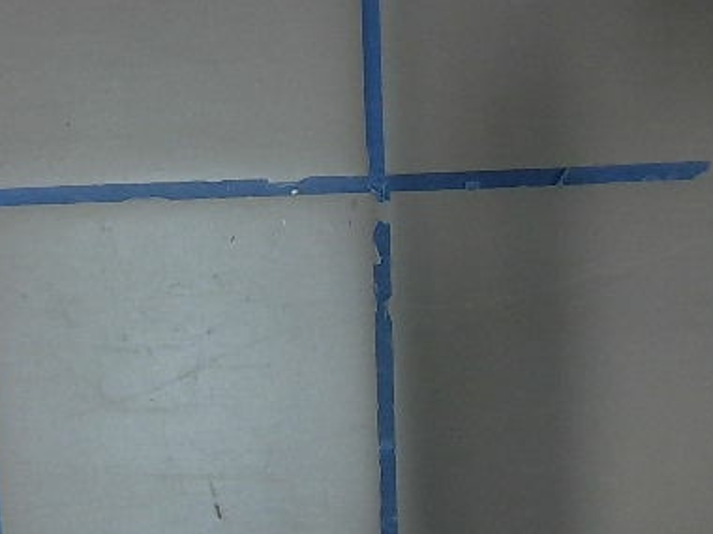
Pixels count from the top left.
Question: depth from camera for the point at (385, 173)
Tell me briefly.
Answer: 19.3 inches.

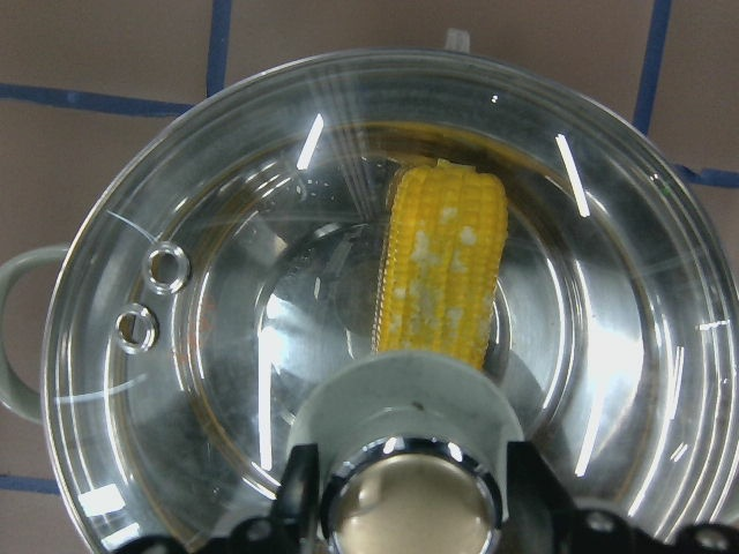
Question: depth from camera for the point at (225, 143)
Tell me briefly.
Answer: 7.4 inches.

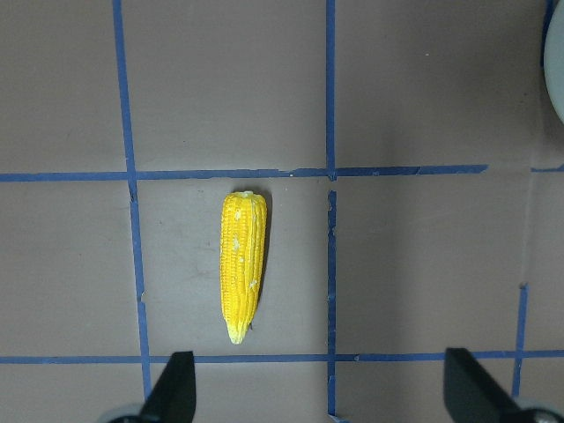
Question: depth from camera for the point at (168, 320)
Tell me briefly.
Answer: 20.5 inches.

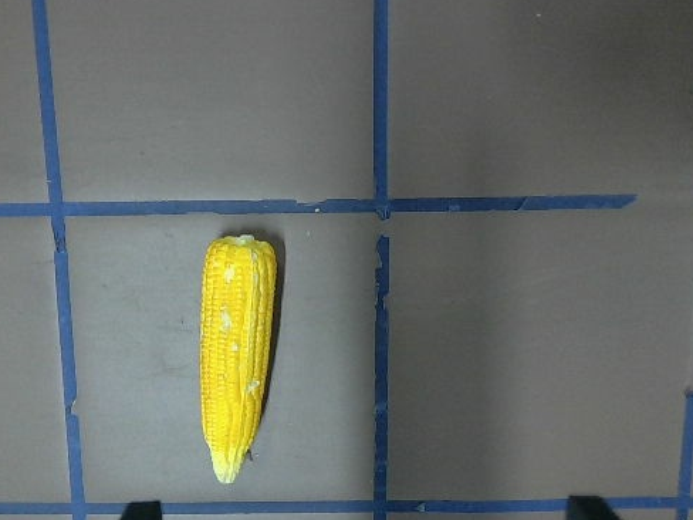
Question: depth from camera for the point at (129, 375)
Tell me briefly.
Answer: 19.6 inches.

